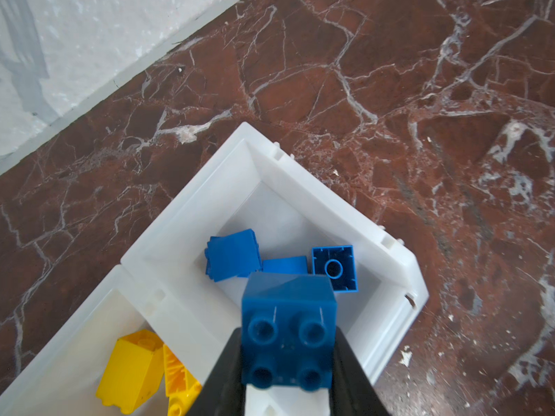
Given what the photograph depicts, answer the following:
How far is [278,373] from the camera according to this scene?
8.1cm

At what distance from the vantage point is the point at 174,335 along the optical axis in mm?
142

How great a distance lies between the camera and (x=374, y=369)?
0.535 ft

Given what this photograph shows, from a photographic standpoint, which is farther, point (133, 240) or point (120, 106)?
point (120, 106)

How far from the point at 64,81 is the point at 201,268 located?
269 mm

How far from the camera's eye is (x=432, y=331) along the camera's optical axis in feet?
0.646

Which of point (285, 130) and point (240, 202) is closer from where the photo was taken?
point (240, 202)

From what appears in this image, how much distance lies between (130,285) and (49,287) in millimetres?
160

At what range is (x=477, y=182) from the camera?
0.220 m

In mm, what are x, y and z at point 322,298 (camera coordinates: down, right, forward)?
(28, 15, 78)

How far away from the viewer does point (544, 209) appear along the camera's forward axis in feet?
0.685

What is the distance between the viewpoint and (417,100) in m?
0.246

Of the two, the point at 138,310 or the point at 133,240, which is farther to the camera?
the point at 133,240

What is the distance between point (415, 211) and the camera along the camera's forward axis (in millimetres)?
220

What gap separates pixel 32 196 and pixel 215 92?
22.1 centimetres

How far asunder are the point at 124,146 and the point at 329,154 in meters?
0.224

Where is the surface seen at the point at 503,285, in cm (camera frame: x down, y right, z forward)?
(6.5, 20.2, 19.9)

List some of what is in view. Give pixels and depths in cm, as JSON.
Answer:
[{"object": "blue bin", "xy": [335, 216], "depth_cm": 15.4}]
